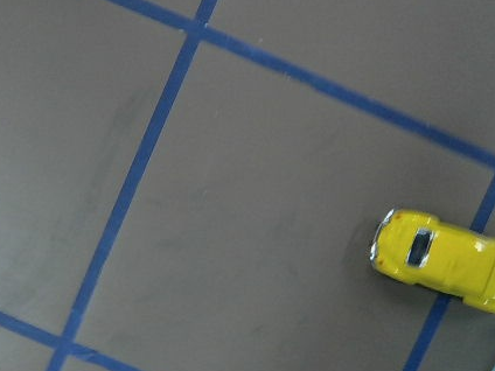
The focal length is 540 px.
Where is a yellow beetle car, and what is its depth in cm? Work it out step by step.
Location: (417, 249)
Edge pixels: (440, 291), (461, 229)
Span in the image = sqrt((461 - 440)^2 + (291 - 229)^2) = 65 px
Actual span: about 4.3 cm
Distance from the camera = focal length * actual span / span in the image = 540 * 4.3 / 65 = 35.7 cm
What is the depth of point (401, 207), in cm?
38.1
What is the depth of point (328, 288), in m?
0.386
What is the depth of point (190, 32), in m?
0.370
